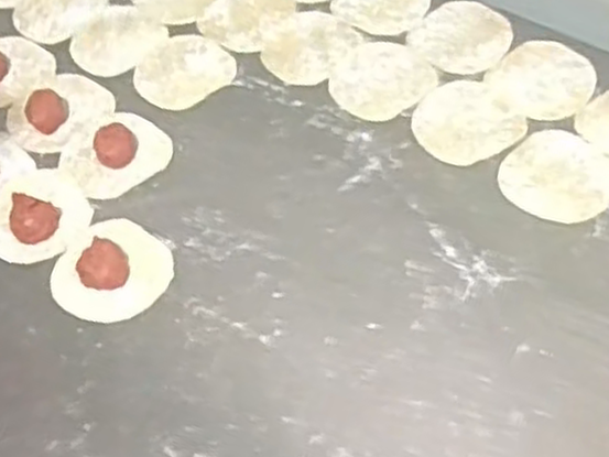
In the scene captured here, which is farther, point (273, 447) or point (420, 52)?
point (420, 52)

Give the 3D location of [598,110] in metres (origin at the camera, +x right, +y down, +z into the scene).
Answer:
(0.227, -0.091, 0.665)

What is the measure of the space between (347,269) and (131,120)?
0.750 feet

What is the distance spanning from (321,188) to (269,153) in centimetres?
5.6

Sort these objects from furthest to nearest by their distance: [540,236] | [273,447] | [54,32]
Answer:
[54,32] > [540,236] > [273,447]

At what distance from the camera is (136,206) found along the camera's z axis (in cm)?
65.8

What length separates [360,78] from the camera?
28.02 inches

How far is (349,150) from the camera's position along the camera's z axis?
26.55 inches

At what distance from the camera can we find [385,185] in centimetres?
65.1

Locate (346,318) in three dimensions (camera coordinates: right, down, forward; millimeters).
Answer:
(29, 61, 583)

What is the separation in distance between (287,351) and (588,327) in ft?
0.653

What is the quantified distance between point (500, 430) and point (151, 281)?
0.859ft

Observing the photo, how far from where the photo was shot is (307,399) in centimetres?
54.8

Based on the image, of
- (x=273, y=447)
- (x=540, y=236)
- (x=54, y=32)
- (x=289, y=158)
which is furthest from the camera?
(x=54, y=32)

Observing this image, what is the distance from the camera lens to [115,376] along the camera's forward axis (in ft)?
1.906

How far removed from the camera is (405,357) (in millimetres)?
563

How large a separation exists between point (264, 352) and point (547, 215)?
225mm

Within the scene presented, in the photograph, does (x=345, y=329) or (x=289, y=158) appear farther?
(x=289, y=158)

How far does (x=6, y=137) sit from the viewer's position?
27.94 inches

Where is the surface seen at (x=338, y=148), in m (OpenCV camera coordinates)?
(0.027, -0.063, 0.677)

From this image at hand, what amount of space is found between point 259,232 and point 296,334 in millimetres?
95

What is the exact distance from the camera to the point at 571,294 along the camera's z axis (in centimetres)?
57.7

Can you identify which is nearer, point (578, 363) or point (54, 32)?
point (578, 363)
